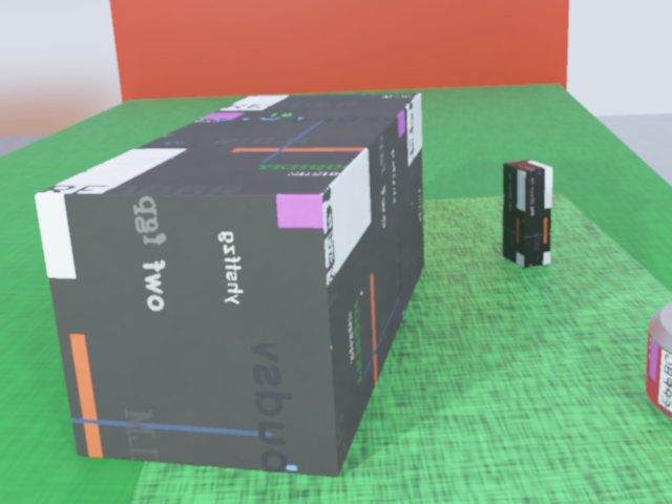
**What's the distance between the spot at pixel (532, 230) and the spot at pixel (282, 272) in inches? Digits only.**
10.1

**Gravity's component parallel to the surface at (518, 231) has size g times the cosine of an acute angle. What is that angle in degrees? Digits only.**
0

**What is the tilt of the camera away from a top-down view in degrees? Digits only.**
72

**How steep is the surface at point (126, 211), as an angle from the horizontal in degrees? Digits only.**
90

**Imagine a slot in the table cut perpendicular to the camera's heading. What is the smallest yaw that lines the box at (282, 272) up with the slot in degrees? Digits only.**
77

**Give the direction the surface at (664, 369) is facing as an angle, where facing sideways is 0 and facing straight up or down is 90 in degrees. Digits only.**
0

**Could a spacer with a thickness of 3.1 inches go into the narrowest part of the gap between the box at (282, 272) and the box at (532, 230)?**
no

